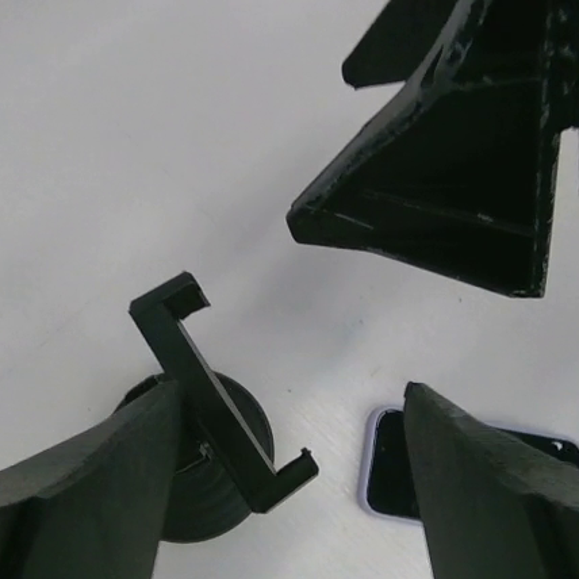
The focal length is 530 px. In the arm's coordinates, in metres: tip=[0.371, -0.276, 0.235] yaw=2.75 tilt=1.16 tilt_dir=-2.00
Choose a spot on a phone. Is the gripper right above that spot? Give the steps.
Phone: at (386, 487)
Spot straight below the gripper: (269, 444)
Gap right in the picture ≈ 0.078 m
Gap up in the picture ≈ -0.028 m
Picture right, in the arm's axes = (cos(yaw), sin(yaw)) = (cos(2.75), sin(2.75)) = (-0.924, 0.382)
Picture up, in the arm's axes = (-sin(yaw), cos(yaw)) = (-0.382, -0.924)
Move = gap right × picture right + gap up × picture up = 0.078 × (-0.924, 0.382) + (-0.028) × (-0.382, -0.924) = (-0.061, 0.056) m
New position = tip + move = (0.371, -0.276) + (-0.061, 0.056) = (0.310, -0.220) m
Distance to move = √((-0.061)² + 0.056²) = 0.083 m
Lined up (within 0.02 m)? 0.083 ≥ 0.02, so no
